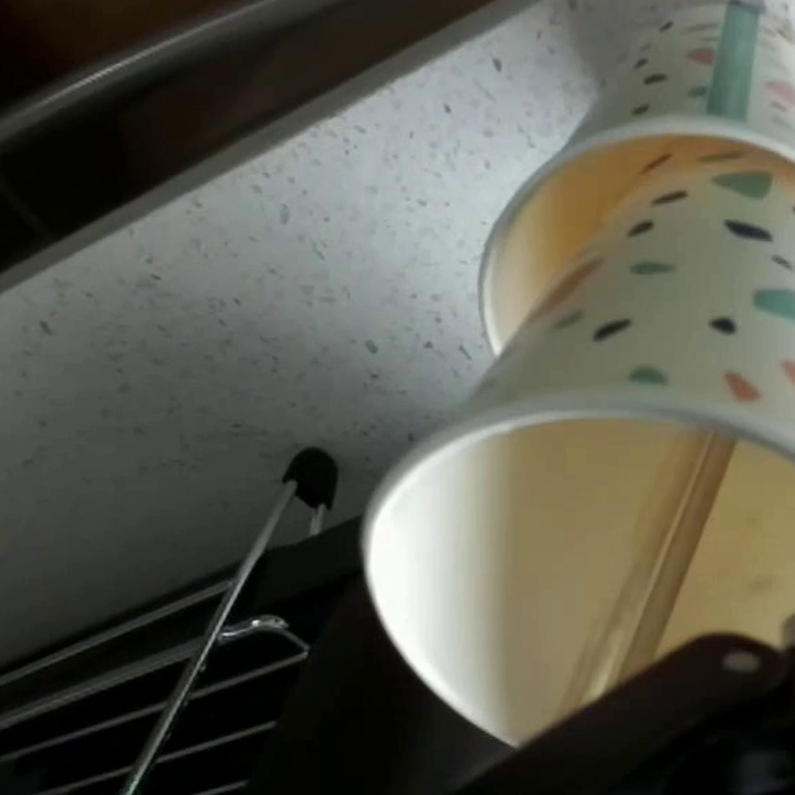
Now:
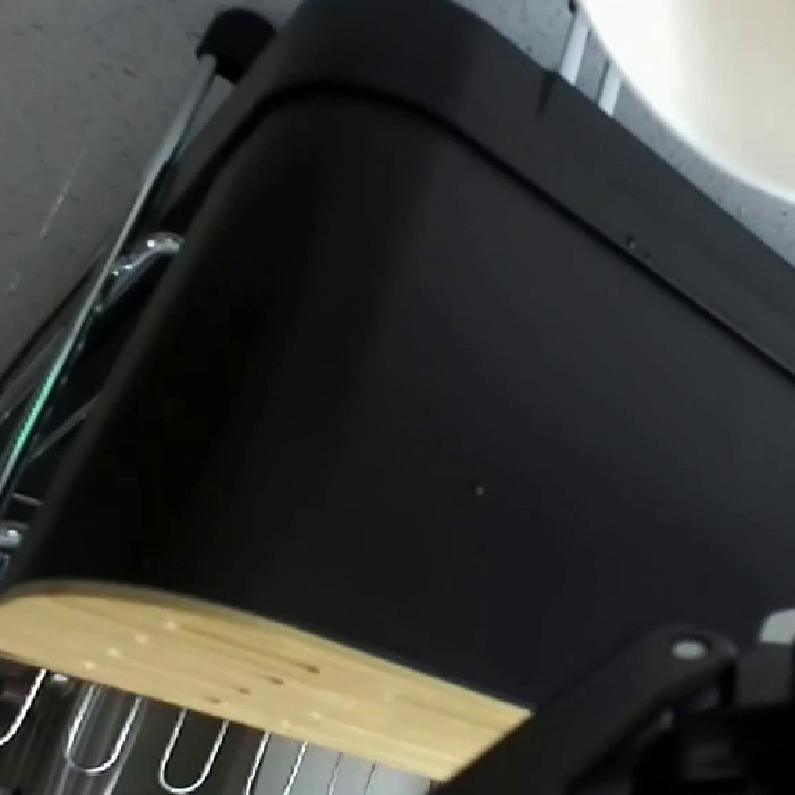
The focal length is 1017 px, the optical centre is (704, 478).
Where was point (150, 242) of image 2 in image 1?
[255, 620]
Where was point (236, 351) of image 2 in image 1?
[398, 724]
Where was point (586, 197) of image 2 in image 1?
hidden
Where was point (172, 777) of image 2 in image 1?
out of view
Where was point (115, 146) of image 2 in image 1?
[150, 512]
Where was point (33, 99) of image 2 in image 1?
[100, 472]
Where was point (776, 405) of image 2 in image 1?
hidden
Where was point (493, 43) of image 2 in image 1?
hidden
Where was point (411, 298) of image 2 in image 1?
hidden
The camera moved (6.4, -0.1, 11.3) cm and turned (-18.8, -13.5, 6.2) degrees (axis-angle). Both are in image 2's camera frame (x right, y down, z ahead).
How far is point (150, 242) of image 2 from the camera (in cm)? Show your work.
Same point in image 1: (255, 620)
Lens distortion: small
With the camera's turn undone = (255, 620) rotated by (18.8, 13.5, -6.2) degrees = (518, 316)
Shift in x = 518 − 150 = 368 px
Pixels from centre = 518 − 704 = -186 px
Depth = (focal length × move right − pixels from centre × move ahead) ÷ shift = (1017 × 6.4 − (-186) × 11.3) ÷ 368 = (6508.8 − (-2101.8)) ÷ 368 = 8610.6 ÷ 368 = 23.4 cm
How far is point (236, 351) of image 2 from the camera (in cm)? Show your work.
Same point in image 1: (398, 724)
Lens distortion: small
With the camera's turn undone = (398, 724) rotated by (18.8, 13.5, -6.2) degrees = (661, 399)
Shift in x = 661 − 236 = 425 px
Pixels from centre = 661 − 704 = -43 px
Depth = (focal length × move right − pixels from centre × move ahead) ÷ shift = (1017 × 6.4 − (-43) × 11.3) ÷ 425 = (6508.8 − (-485.9)) ÷ 425 = 6994.7 ÷ 425 = 16.5 cm
